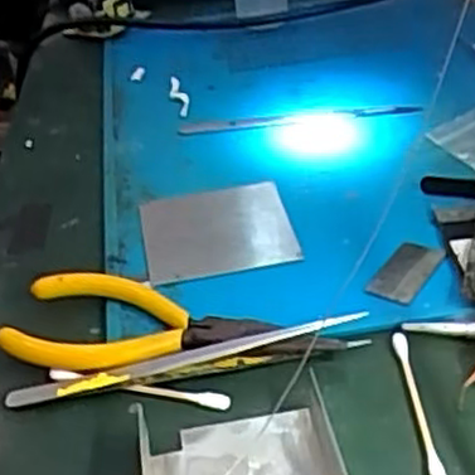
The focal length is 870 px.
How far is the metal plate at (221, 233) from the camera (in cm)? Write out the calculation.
Edges: (143, 244), (290, 220)
True size: about 6.9 cm
Size in pixels = sqrt((290 - 143)^2 + (244 - 220)^2) = 149 px
Distance = focal length * true size / size in pixels = 870 * 6.9 / 149 = 40.3 cm
